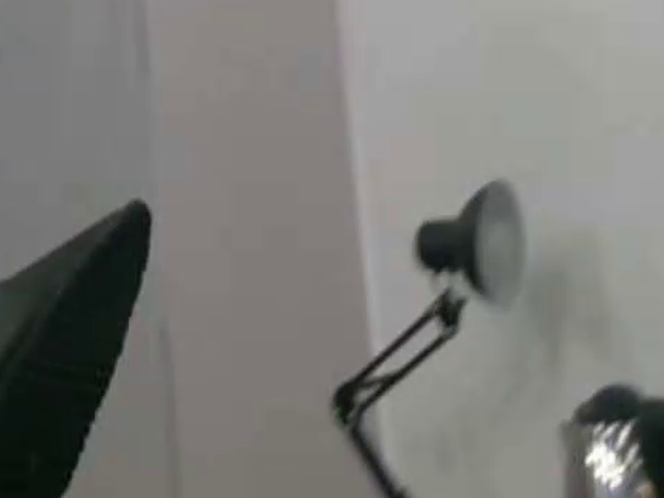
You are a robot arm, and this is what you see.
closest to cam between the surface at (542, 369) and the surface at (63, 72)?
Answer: the surface at (542, 369)
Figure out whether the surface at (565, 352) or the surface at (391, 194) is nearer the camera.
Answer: the surface at (565, 352)
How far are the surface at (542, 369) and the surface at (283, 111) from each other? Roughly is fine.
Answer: about 0.6 m
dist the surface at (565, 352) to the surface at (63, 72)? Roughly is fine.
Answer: about 1.0 m
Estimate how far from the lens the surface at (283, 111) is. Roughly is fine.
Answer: about 1.4 m
